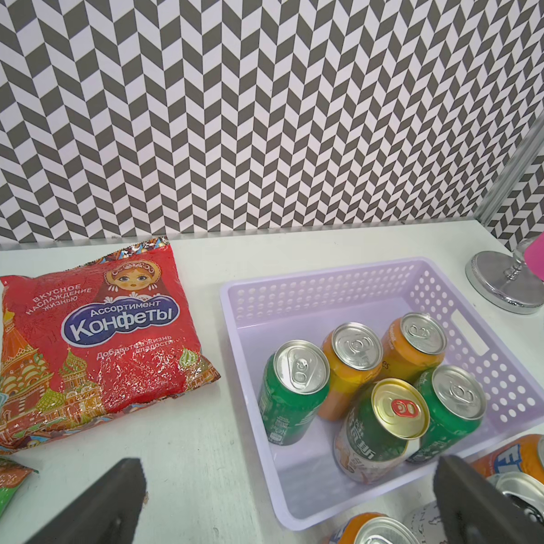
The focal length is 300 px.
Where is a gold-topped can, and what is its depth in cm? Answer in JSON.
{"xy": [389, 414], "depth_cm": 28.0}
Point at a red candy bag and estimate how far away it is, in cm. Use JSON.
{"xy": [101, 344], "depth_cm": 33.8}
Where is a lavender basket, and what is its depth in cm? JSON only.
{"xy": [280, 308], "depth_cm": 45.9}
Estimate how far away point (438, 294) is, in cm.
48.4
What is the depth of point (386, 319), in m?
0.509
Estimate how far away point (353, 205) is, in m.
0.664
